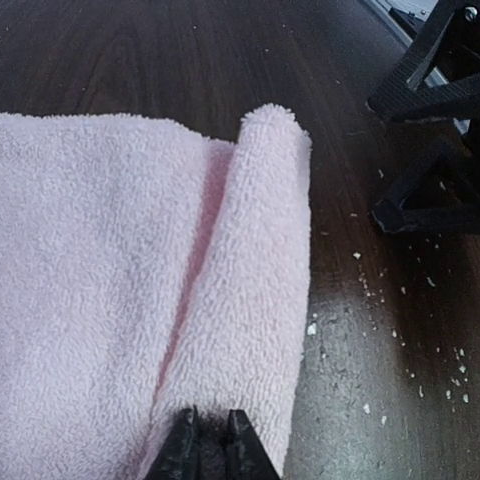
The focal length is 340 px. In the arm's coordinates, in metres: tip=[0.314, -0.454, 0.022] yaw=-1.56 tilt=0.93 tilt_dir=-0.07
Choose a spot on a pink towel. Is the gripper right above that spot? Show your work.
Pink towel: pixel (95, 275)
Spot straight below the gripper: (213, 424)
Error right in the picture ≈ -0.039 m
Error up in the picture ≈ 0.044 m
Picture right, in the arm's axes = (cos(yaw), sin(yaw)) = (cos(-1.56), sin(-1.56)) = (0.011, -1.000)
Picture up, in the arm's axes = (-sin(yaw), cos(yaw)) = (1.000, 0.011)
Move = error right * picture right + error up * picture up = -0.039 * (0.011, -1.000) + 0.044 * (1.000, 0.011) = (0.044, 0.039) m
Target = tip + move = (0.314, -0.454) + (0.044, 0.039) = (0.358, -0.415) m
Distance to move = sqrt(0.044^2 + 0.039^2) = 0.059 m
Lined up (within 0.02 m)? 0.059 >= 0.02, so no
